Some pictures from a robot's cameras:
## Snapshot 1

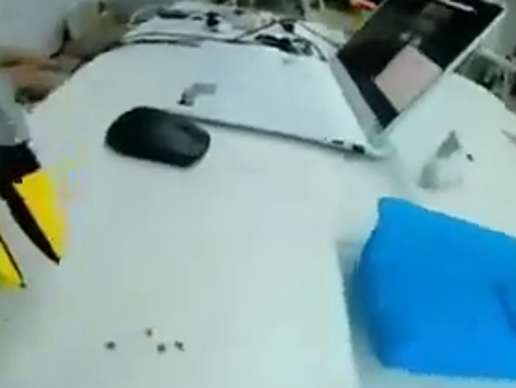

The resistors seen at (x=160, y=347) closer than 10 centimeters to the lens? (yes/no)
no
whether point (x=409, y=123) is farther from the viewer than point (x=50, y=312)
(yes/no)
yes
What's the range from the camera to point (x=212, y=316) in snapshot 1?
Roughly 23.0 centimeters from the viewpoint.
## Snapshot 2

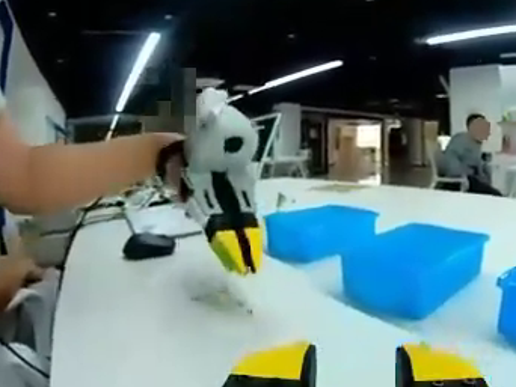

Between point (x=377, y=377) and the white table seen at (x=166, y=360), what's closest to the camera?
Should be point (x=377, y=377).
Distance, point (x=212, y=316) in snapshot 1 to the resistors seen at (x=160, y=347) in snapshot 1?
Estimated: 4.0 centimeters.
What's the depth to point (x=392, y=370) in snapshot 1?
Its depth is about 22.6 centimeters.
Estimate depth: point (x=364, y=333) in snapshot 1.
Close to 24.6 centimeters.
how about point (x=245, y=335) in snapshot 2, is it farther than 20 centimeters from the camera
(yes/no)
yes
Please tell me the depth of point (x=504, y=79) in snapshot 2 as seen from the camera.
289.8 centimeters or so.
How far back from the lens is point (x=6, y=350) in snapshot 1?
That's 17.5 centimeters.
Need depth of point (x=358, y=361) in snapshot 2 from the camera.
21.5 centimeters.
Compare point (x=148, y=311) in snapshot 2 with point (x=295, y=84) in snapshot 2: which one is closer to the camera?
Point (x=148, y=311) in snapshot 2 is closest.
